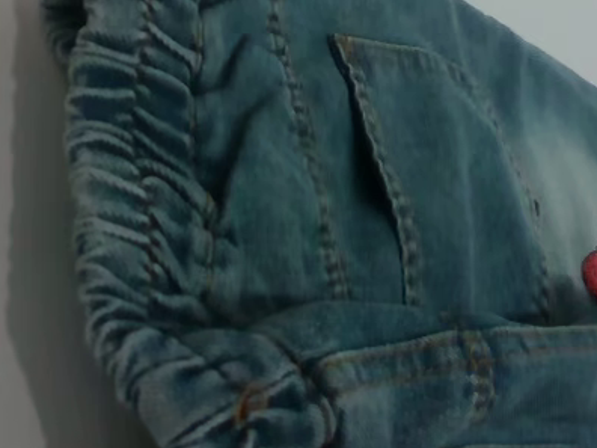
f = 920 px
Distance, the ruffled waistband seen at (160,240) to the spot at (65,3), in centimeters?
around 7.0 centimeters
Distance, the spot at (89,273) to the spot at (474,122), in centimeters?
around 23.1 centimeters
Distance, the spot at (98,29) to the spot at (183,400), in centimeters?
around 9.0 centimeters
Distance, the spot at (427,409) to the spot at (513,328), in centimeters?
around 5.9 centimeters
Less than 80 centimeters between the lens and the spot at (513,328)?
yes
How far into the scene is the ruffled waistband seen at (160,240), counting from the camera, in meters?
around 0.221 meters
